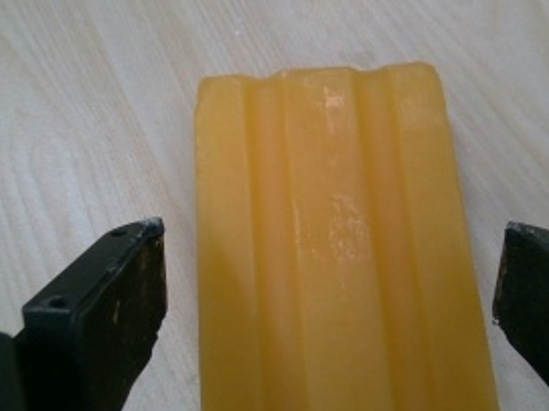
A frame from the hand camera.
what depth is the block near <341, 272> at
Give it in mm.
110 mm.
